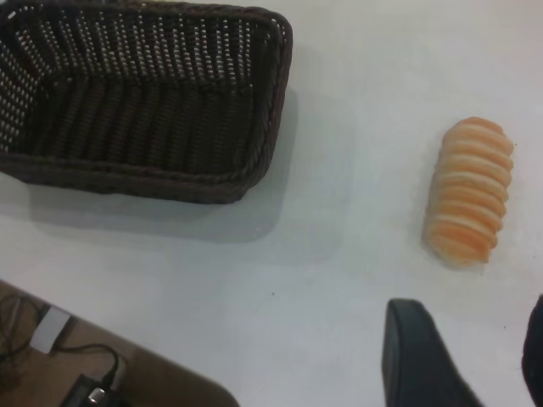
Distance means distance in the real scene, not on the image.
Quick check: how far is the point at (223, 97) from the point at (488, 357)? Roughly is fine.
That's roughly 347 millimeters.
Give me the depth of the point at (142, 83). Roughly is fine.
Estimated at 553 millimeters.
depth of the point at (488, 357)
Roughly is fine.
About 414 millimeters.
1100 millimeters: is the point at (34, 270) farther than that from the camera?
No
